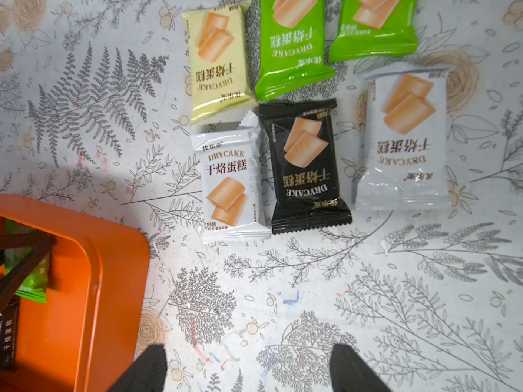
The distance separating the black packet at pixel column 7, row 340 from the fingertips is 28.5 centimeters.
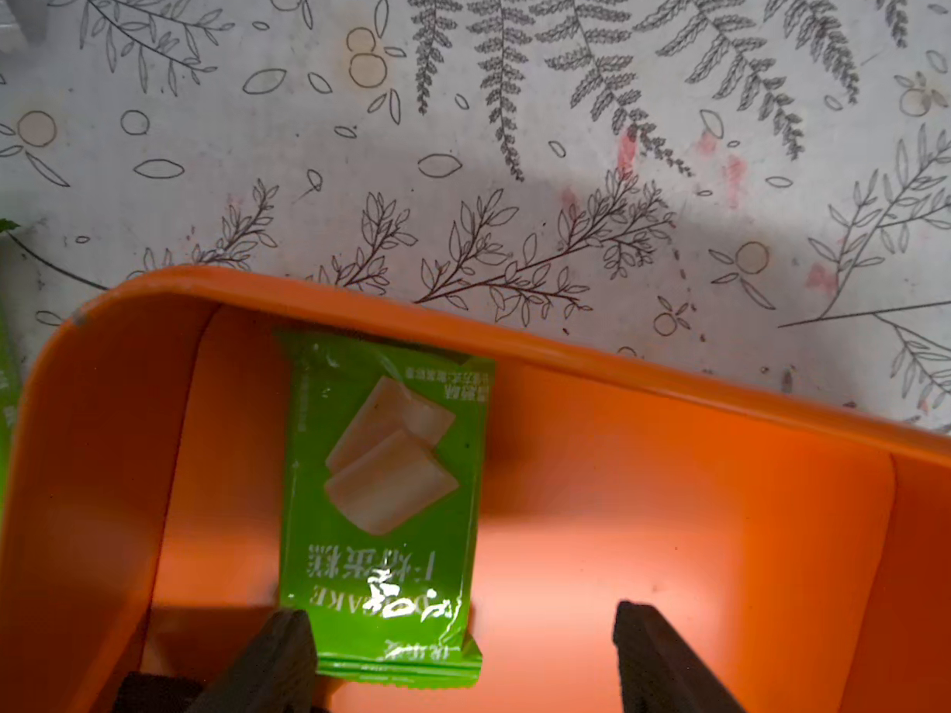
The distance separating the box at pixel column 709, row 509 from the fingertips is 8.0 centimeters.
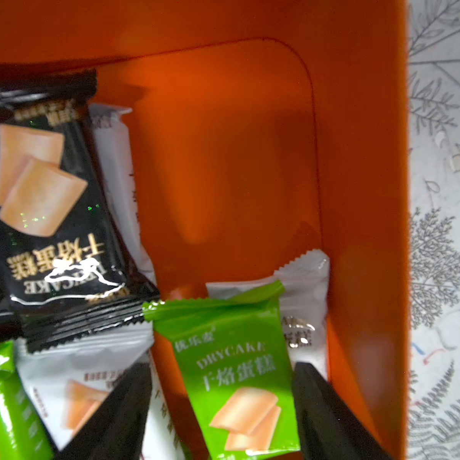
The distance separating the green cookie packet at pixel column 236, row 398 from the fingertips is 1.4 centimeters.
